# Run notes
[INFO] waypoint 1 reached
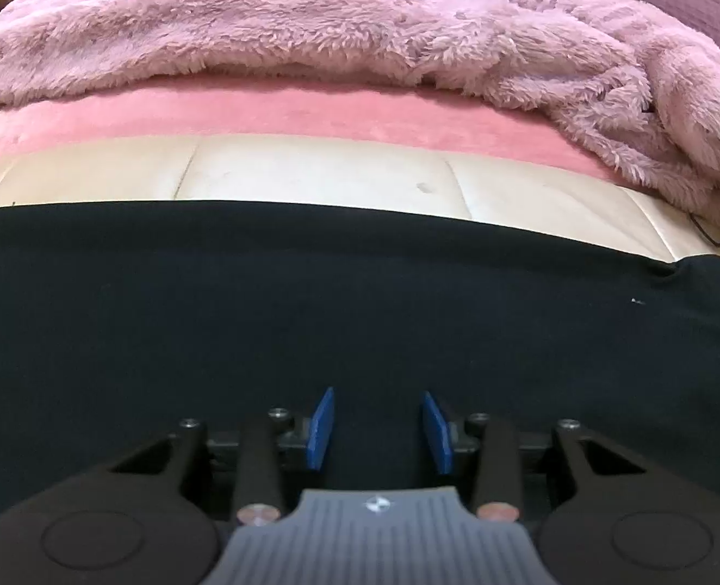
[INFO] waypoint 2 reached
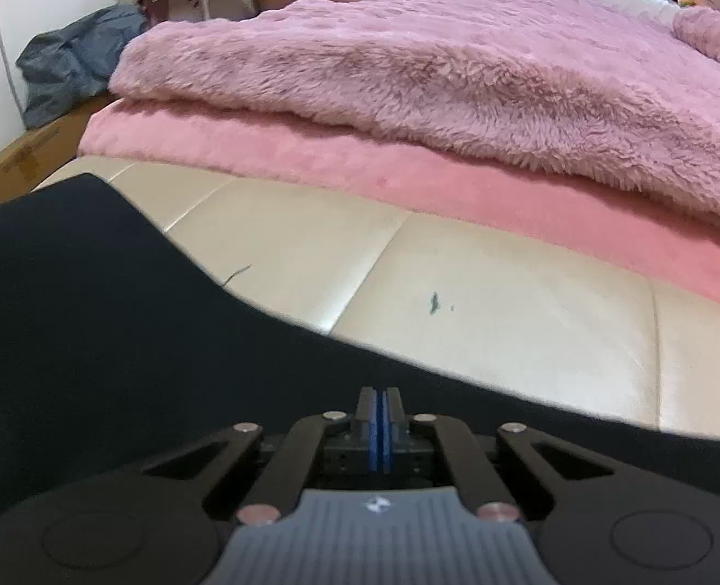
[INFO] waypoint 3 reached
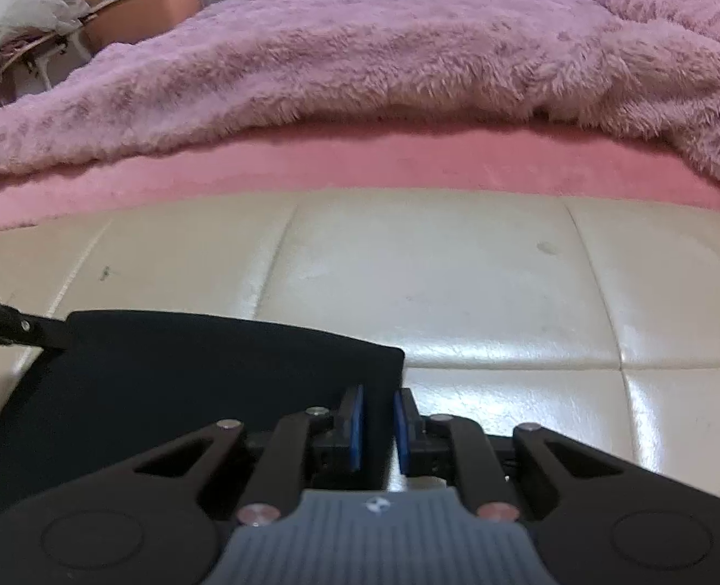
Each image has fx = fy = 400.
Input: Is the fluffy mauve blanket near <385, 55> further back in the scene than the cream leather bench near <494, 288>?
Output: yes
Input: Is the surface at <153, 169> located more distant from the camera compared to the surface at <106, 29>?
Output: no
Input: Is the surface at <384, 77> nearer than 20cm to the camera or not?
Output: no
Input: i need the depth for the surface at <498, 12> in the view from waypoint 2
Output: It's roughly 71.9cm from the lens.
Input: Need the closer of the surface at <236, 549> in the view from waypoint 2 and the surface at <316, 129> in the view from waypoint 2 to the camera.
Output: I'd say the surface at <236, 549> in the view from waypoint 2.
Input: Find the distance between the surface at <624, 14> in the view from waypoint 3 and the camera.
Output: The camera is 52.3cm from the surface at <624, 14> in the view from waypoint 3.
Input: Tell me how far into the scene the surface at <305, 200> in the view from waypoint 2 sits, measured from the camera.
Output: The depth is 34.6cm.
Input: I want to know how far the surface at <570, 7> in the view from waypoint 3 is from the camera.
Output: Depth: 59.0cm.
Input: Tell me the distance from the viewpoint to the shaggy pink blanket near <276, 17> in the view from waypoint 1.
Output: Close to 30.2cm.
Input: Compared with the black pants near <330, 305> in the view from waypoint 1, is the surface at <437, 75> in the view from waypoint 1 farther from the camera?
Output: yes
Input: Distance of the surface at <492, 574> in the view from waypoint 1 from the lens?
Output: It's roughly 4.1cm from the lens.
